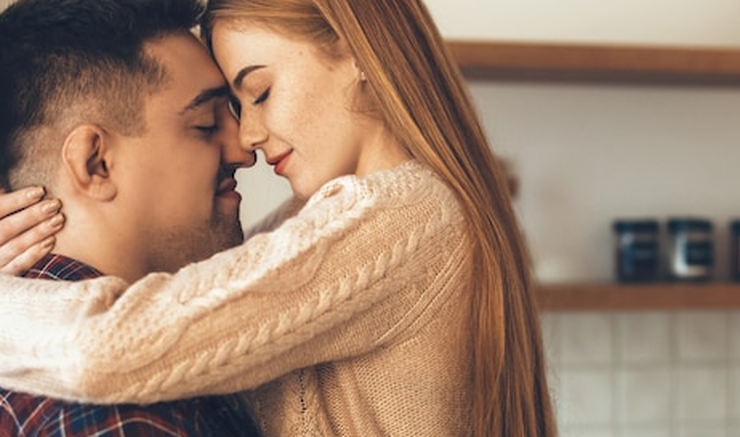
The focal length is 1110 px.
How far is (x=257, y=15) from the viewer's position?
1193 mm

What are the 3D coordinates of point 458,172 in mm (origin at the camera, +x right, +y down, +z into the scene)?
(95, -49, 1176)

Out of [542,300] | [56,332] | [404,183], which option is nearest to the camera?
[56,332]

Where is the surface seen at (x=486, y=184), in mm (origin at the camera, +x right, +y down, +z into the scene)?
(128, -37, 1219)

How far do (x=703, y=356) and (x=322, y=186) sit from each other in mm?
1485

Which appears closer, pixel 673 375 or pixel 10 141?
pixel 10 141

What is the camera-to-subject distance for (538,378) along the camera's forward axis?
4.15 feet

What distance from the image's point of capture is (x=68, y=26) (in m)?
1.14

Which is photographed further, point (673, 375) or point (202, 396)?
point (673, 375)

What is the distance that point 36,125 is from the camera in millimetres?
1142

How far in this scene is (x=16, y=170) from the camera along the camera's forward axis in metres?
1.16

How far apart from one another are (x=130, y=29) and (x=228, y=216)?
235 millimetres

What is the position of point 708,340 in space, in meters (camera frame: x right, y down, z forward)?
(0.74, 0.27, 2.40)

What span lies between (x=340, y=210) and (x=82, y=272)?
0.26 meters

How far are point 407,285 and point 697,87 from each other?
4.73 ft

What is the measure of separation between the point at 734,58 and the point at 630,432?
822 millimetres

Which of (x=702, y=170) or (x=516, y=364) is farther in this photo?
(x=702, y=170)

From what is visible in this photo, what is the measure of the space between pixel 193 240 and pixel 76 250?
0.13 m

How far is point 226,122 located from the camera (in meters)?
1.25

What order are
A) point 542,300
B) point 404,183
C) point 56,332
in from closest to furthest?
point 56,332 < point 404,183 < point 542,300

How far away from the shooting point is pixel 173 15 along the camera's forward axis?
3.93 feet

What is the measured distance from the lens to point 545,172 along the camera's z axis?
2307mm

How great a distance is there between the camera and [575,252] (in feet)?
7.62
